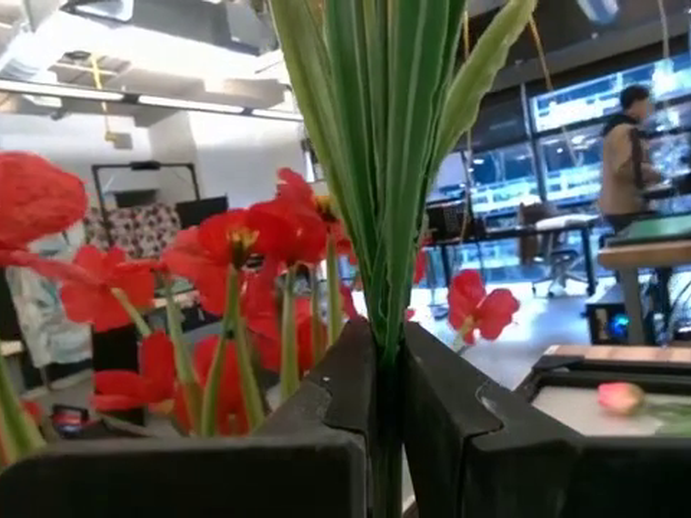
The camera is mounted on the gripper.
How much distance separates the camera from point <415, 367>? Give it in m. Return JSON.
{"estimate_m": 0.080}
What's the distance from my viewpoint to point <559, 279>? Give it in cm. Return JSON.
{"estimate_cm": 402.4}
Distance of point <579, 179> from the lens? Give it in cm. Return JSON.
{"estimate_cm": 391.6}
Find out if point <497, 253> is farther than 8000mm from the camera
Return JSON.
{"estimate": false}
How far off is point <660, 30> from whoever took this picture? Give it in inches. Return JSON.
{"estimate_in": 143.4}
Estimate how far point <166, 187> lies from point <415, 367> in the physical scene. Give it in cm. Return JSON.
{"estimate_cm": 428.1}
